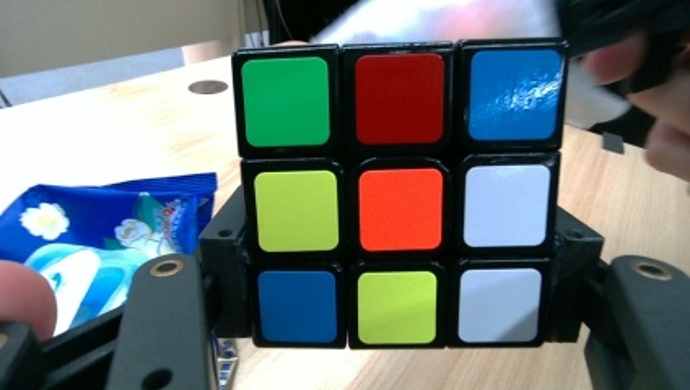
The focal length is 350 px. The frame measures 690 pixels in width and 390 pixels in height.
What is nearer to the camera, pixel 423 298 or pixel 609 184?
pixel 423 298

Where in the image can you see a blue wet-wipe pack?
[98, 244]

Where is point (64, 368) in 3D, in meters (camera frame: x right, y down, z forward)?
(-0.048, 0.030, 0.060)

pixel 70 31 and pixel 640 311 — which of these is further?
pixel 70 31

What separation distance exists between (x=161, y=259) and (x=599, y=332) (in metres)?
0.09

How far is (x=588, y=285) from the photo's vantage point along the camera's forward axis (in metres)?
0.07

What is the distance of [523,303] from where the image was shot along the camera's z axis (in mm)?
74

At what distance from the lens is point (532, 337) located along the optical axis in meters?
0.08

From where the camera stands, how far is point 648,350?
51mm

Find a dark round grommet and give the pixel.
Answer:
(207, 86)

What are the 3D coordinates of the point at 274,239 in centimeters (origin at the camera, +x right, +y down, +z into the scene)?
(-1.5, 0.9, 7.5)

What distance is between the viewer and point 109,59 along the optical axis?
1.45m

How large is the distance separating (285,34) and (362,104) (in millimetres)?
1404

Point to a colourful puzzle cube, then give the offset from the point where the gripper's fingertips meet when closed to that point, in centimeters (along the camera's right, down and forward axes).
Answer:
(399, 195), offset (0.1, -0.2, -4.1)

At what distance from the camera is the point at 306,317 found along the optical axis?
3.09 inches

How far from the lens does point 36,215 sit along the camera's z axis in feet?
0.65

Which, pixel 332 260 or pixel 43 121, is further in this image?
pixel 43 121

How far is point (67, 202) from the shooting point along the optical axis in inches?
7.99

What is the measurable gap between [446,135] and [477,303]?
0.04 m

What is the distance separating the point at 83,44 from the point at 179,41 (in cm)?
40.5
